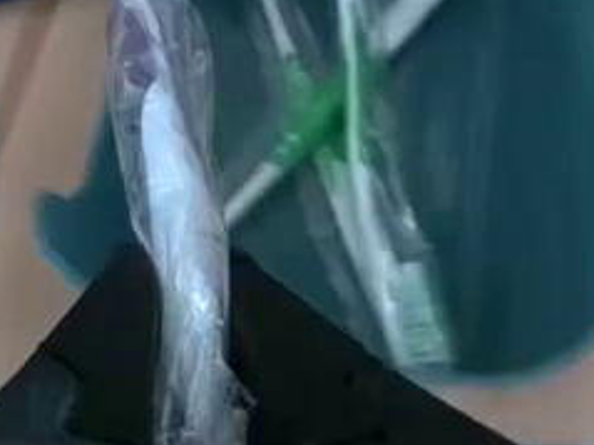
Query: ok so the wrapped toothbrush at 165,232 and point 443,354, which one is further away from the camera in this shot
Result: point 443,354
